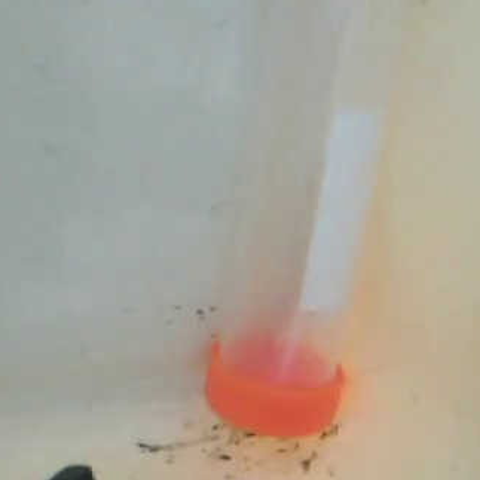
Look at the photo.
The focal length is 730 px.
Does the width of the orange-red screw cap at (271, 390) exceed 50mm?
no
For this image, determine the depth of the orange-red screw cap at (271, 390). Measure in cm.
Roughly 19.6cm from the viewpoint.
